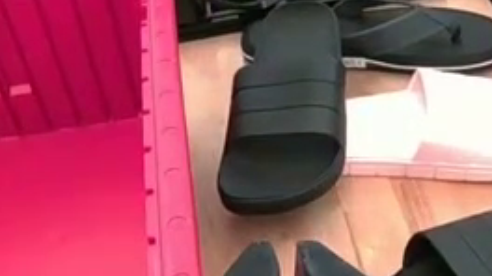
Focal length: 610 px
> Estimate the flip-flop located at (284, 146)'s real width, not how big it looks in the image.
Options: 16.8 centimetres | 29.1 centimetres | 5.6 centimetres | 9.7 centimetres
9.7 centimetres
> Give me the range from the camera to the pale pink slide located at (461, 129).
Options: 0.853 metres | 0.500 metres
0.500 metres
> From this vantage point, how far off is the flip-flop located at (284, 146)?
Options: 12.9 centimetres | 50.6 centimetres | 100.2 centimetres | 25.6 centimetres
50.6 centimetres
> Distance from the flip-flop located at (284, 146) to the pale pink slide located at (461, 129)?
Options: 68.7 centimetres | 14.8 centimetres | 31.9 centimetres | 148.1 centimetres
14.8 centimetres
